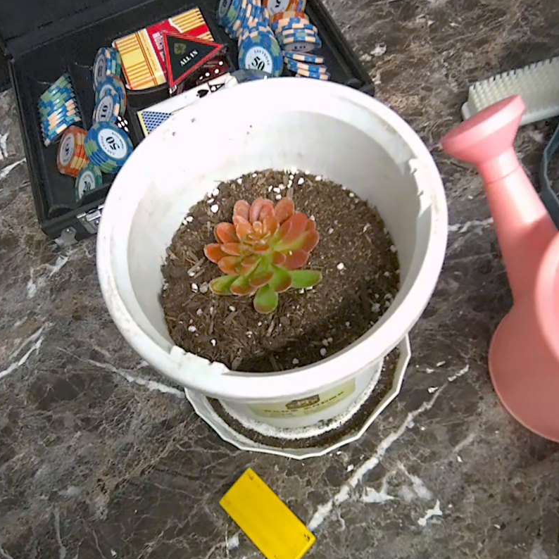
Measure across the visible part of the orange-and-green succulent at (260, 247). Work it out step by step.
True size: about 5.7 cm
Edge pixels: (258, 199), (265, 313)
Apparent size = sqrt((265 - 258)^2 + (313 - 199)^2) = 114 px
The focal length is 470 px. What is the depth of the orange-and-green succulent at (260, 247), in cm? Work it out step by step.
Depth = focal length * true size / apparent size = 470 * 5.7 / 114 = 23.5 cm
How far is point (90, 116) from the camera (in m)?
0.440
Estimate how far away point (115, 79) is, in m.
0.418
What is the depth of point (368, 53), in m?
0.442
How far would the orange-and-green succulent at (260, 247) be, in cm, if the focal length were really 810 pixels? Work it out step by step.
Depth = focal length * true size / apparent size = 810 * 5.7 / 114 = 40.5 cm
